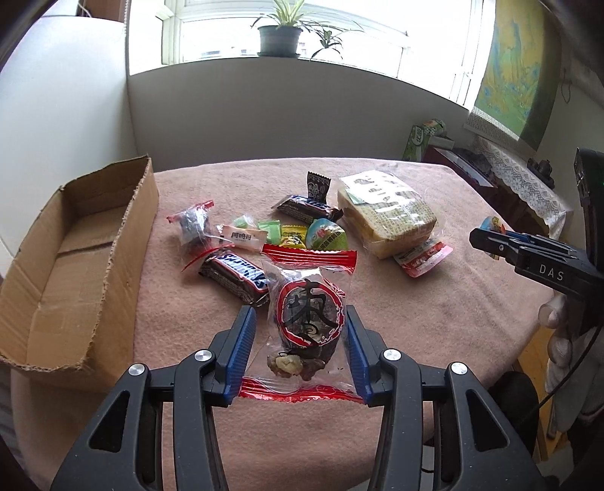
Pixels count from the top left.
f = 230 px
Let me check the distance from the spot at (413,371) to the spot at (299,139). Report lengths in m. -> approximately 0.851 m
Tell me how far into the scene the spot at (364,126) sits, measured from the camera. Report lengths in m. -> approximately 0.806 m
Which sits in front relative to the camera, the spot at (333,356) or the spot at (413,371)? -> the spot at (413,371)
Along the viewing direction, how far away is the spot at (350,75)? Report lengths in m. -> approximately 0.636 m
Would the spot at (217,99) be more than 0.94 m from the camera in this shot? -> no
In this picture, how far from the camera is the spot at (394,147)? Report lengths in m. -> approximately 0.908 m
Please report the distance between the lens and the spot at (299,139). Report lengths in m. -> approximately 0.785 m
